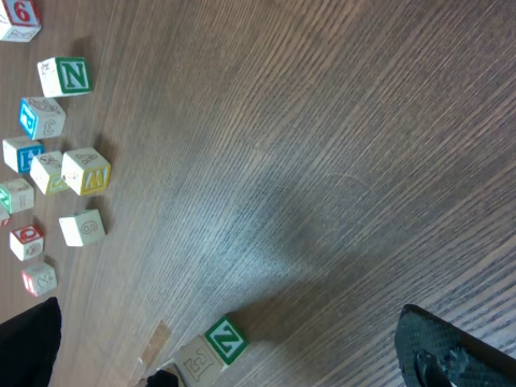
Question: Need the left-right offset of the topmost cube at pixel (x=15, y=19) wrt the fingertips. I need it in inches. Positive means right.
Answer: -7.7

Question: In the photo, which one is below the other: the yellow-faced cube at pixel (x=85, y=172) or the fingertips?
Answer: The fingertips

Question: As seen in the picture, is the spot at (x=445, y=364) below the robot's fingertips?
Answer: Yes

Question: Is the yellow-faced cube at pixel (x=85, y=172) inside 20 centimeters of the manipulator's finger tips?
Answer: No

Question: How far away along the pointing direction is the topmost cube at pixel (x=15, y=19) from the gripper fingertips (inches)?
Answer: 11.0

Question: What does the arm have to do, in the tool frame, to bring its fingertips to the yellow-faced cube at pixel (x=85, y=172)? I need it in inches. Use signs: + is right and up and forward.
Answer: [-5.0, -1.5, 8.4]

